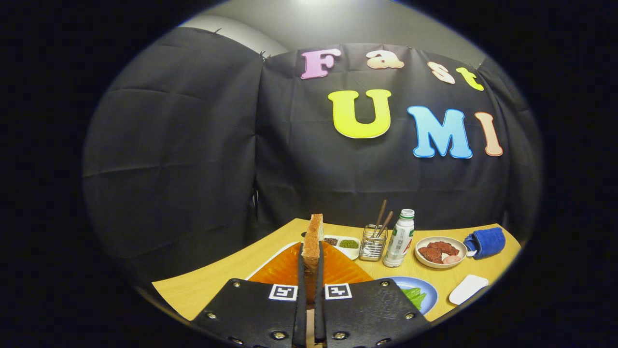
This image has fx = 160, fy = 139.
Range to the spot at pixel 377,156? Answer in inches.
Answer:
About 25.7 in
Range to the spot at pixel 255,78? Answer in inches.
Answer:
About 28.6 in
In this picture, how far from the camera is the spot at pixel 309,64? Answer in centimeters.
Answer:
About 72.2 cm
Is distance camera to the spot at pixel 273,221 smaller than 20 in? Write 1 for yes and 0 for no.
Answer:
0
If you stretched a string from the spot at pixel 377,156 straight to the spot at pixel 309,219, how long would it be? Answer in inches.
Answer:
About 19.2 in
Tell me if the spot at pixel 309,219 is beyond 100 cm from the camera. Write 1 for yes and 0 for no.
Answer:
0
